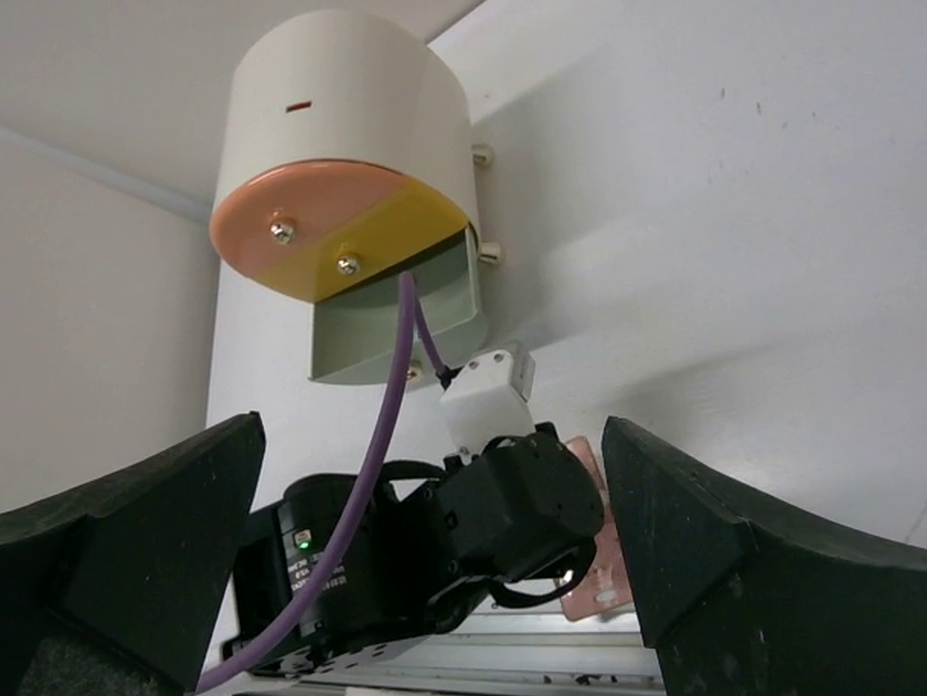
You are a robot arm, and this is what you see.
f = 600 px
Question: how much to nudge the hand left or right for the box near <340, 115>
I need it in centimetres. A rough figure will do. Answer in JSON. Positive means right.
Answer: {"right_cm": -8}

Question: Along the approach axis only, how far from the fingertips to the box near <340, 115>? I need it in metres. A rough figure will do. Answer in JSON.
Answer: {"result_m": 0.36}

